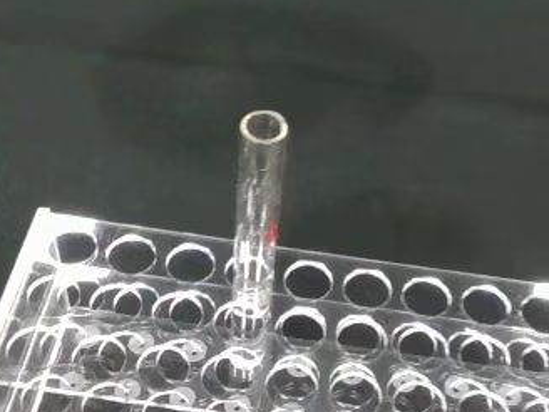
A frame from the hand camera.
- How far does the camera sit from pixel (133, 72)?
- Close to 58.1 centimeters.
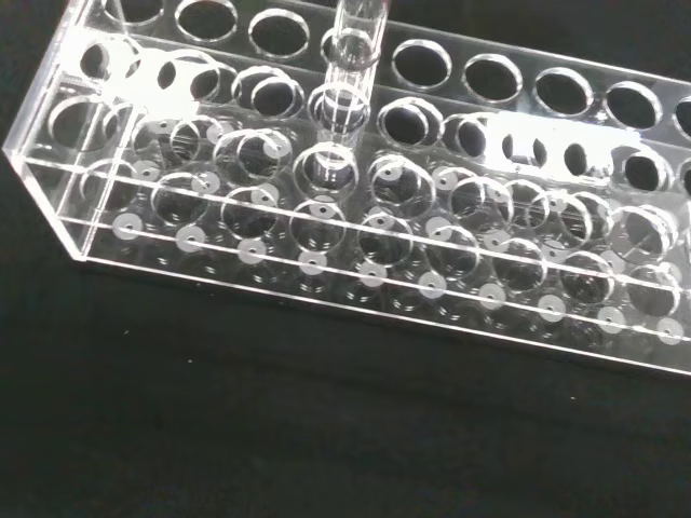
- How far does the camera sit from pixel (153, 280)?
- Close to 25.1 centimeters.
